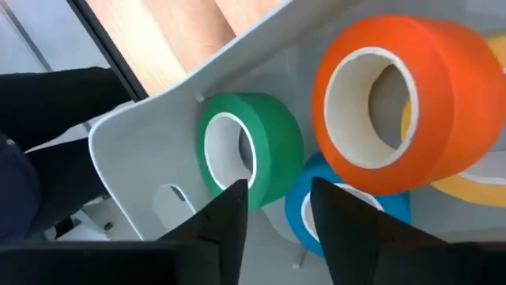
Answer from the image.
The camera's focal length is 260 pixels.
If the yellow roll located at column 474, row 184 were knocked straight sideways toward the closer of the photo's left and right edges, which edge would it head for, left or right?
Answer:
right
Suppose a grasp at the current spot misses the yellow roll located at column 474, row 184. Seen from the camera, which side of the empty grasp is the yellow roll located at column 474, row 184 on, right or left?
Answer:
right
